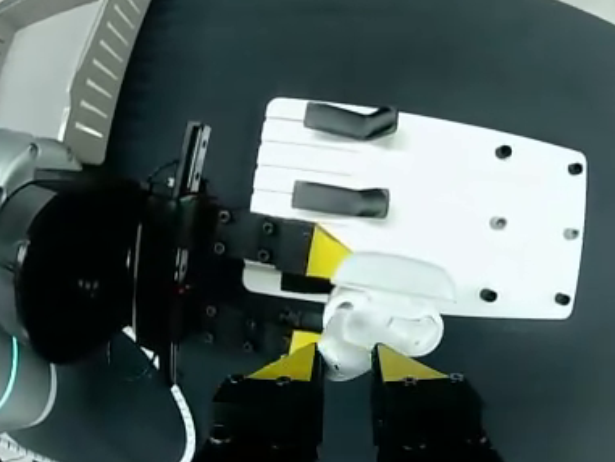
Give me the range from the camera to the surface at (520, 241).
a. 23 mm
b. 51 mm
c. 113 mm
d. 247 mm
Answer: d
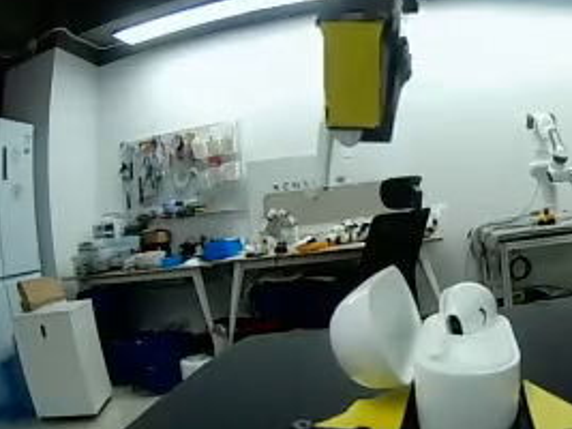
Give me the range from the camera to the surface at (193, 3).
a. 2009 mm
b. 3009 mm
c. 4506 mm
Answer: b
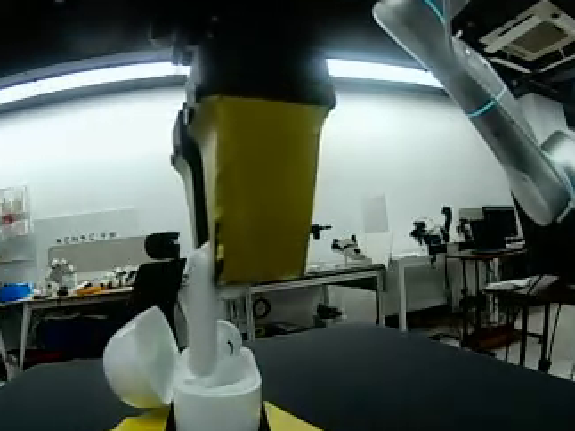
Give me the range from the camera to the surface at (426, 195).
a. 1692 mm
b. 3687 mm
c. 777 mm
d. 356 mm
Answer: b
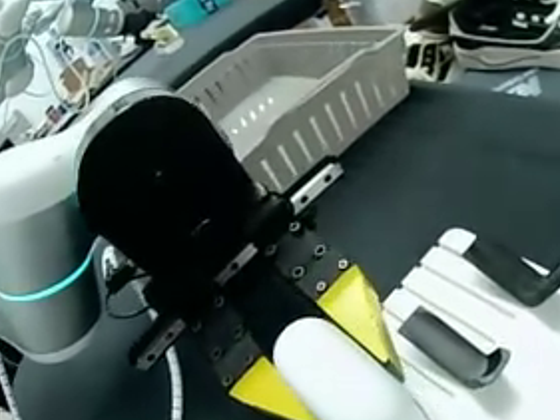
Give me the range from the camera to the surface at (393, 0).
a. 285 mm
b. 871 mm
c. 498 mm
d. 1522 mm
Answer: d
